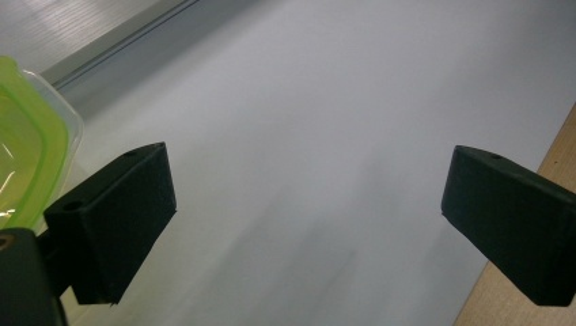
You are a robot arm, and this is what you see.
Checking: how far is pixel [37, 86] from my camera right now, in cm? around 18.0 centimeters
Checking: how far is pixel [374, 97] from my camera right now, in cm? around 17.3 centimeters
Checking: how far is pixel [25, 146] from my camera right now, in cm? around 16.5 centimeters
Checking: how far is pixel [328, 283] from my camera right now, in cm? around 12.4 centimeters
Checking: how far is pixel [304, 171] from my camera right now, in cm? around 15.1 centimeters
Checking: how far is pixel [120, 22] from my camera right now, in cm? around 20.0 centimeters
